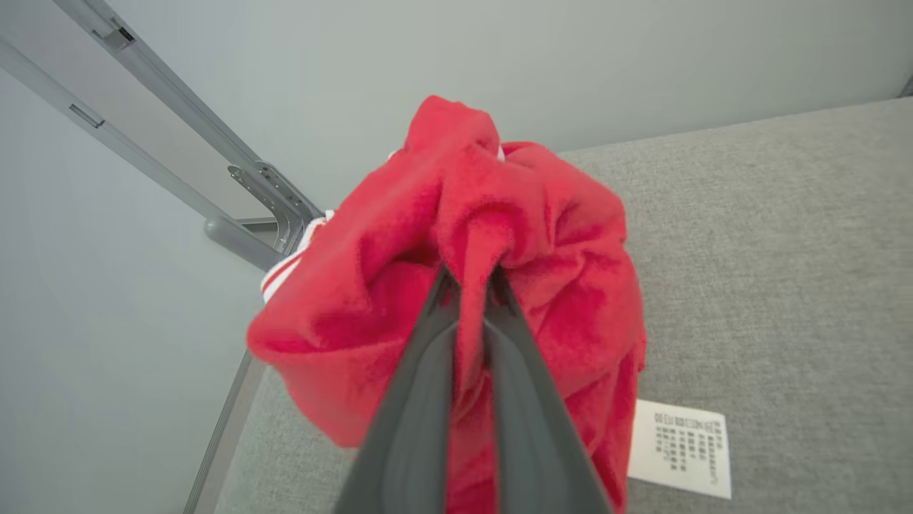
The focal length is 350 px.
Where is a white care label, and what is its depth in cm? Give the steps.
Position in the image: (680, 446)
Edge pixels: (677, 488), (691, 408)
Apparent size = √((691 − 677)² + (488 − 408)²) = 81 px
True size ≈ 2.6 cm
Depth = focal length × true size ÷ apparent size = 350 × 2.6 ÷ 81 = 11.2 cm
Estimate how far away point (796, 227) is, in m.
0.145
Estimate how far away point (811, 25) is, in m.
0.341
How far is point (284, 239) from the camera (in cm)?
69.6
